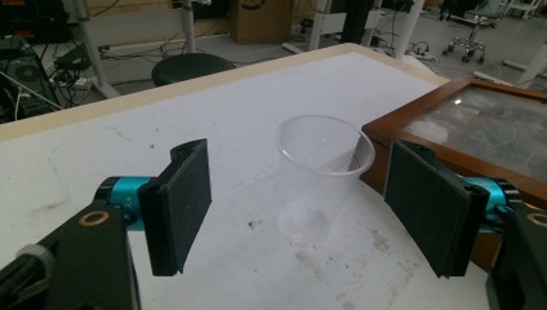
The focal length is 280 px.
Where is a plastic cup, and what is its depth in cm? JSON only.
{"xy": [325, 147], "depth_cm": 23.5}
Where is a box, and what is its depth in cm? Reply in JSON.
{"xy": [261, 17], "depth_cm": 243.9}
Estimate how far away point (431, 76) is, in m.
0.584
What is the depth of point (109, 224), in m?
0.065
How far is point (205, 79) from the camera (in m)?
0.473
